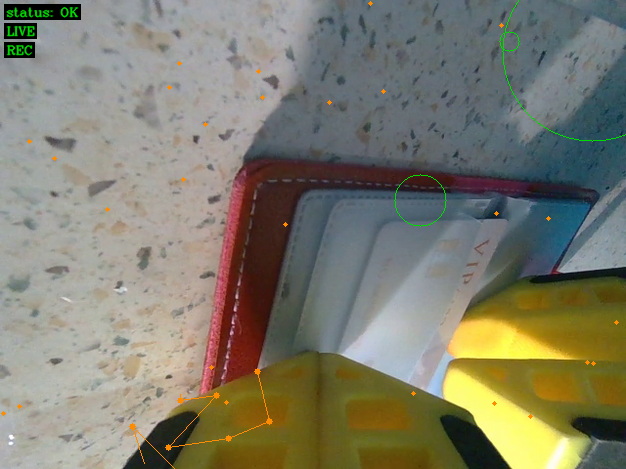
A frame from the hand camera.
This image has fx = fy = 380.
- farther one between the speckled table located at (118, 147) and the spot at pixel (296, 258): The spot at pixel (296, 258).
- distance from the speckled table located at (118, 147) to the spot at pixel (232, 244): 0.024 m.
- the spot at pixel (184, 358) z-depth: 0.080 m.
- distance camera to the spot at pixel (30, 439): 0.069 m.
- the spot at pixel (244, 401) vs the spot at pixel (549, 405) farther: The spot at pixel (549, 405).
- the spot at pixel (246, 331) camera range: 0.078 m.
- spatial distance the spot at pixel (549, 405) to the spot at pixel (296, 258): 0.074 m.
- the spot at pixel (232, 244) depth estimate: 0.068 m.
